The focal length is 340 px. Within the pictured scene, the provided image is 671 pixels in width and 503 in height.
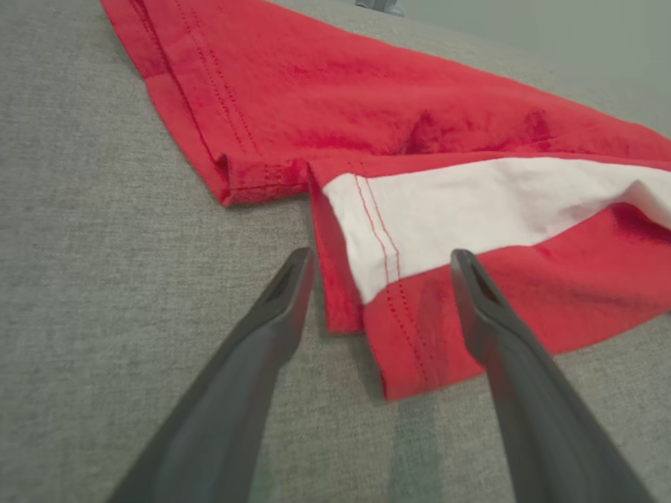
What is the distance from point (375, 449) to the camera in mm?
100

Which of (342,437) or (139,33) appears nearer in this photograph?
(342,437)

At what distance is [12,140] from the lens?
0.118 metres

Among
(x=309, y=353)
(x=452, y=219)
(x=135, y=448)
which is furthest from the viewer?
(x=452, y=219)

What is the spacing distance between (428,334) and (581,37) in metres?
0.767

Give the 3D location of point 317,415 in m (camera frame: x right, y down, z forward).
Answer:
(-0.005, 0.048, 0.101)

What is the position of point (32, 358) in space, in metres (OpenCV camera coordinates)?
(-0.077, 0.027, 0.092)

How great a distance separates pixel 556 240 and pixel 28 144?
0.209 metres

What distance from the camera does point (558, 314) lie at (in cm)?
13.1

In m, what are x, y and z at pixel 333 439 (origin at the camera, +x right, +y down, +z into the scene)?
(0.000, 0.054, 0.099)

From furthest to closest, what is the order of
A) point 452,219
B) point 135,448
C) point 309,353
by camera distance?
1. point 452,219
2. point 309,353
3. point 135,448

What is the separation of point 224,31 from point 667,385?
0.248 metres

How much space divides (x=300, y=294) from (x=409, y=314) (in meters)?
0.040

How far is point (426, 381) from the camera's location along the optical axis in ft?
0.352

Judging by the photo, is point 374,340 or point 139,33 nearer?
point 374,340

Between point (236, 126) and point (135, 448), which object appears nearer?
point (135, 448)

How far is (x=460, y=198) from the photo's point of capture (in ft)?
0.441

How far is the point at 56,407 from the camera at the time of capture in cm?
8.9

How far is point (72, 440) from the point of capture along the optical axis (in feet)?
0.284

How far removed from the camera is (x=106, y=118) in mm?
131

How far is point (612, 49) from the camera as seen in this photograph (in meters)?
0.600

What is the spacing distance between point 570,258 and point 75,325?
184 mm
